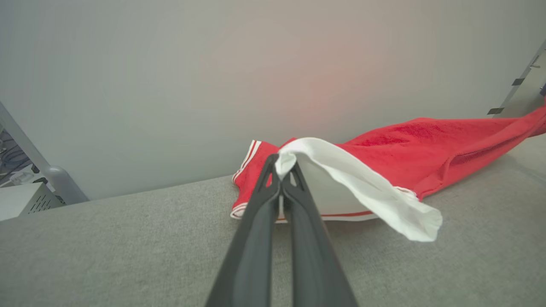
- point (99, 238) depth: 7.1 inches
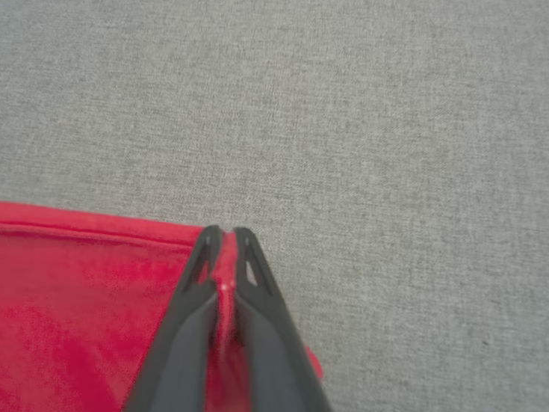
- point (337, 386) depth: 5.5 inches
